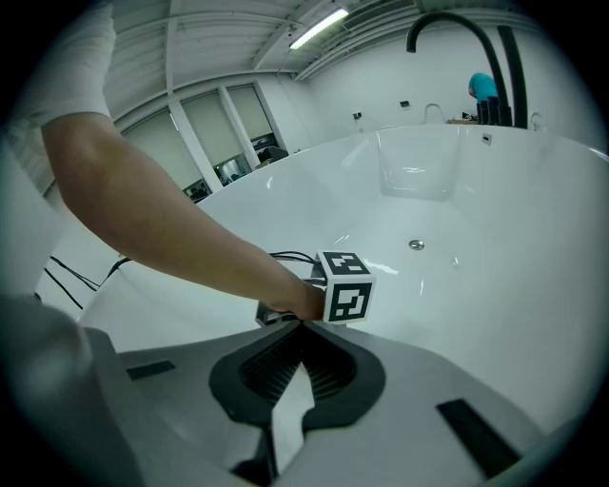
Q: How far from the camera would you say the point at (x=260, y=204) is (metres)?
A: Roughly 0.477 metres from the viewpoint.
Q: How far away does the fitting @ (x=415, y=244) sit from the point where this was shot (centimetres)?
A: I'd estimate 51.4 centimetres.
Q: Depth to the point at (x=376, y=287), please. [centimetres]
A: Looks like 44.9 centimetres.
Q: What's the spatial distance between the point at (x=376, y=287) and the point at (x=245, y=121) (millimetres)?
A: Looks like 3592 millimetres.
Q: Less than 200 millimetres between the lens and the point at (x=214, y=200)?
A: no
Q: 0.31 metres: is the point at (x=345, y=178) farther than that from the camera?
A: yes
